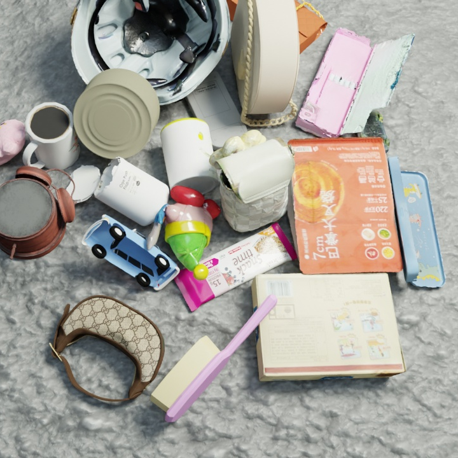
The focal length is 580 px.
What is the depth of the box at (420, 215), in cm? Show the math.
Endpoints: (396, 157), (417, 286)
Real size ~ 21.4 cm
Apparent size = sqrt((417 - 396)**2 + (286 - 157)**2) = 131 px
Distance from the camera = focal length * real size / apparent size = 580 * 21.4 / 131 = 94.7 cm
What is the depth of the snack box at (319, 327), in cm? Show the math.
Endpoints: (258, 327), (397, 327)
Real size ~ 20.9 cm
Apparent size = 397 - 258 = 139 px
Distance from the camera = focal length * real size / apparent size = 580 * 20.9 / 139 = 87.2 cm
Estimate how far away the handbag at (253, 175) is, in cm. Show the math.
Endpoints: (252, 130), (252, 230)
Real size ~ 15.5 cm
Apparent size = 230 - 130 = 100 px
Distance from the camera = focal length * real size / apparent size = 580 * 15.5 / 100 = 89.9 cm
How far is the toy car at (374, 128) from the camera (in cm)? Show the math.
Endpoints: (358, 133), (389, 149)
Real size ~ 6.1 cm
Apparent size = sqrt((389 - 358)**2 + (149 - 133)**2) = 35 px
Distance from the camera = focal length * real size / apparent size = 580 * 6.1 / 35 = 101.1 cm
